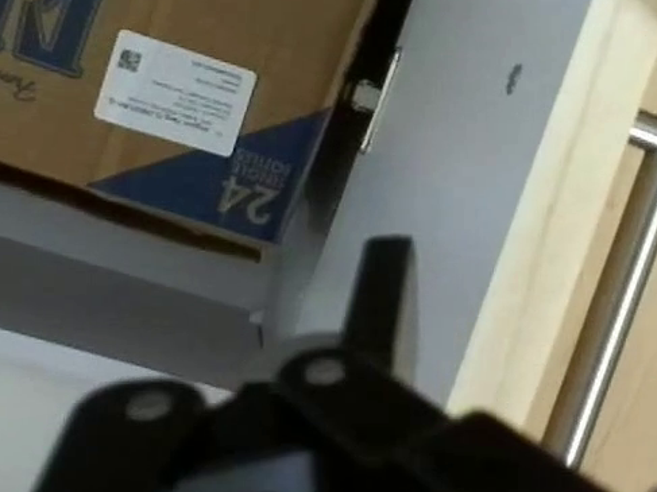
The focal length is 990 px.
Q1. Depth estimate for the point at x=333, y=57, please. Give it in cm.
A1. 57.0 cm

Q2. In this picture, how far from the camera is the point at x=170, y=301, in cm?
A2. 79.5 cm

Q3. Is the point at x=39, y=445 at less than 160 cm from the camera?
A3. yep

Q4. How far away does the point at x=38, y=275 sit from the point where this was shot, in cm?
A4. 75.9 cm

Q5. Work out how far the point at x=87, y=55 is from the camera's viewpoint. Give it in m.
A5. 0.558 m

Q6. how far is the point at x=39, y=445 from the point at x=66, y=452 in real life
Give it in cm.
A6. 64.0 cm

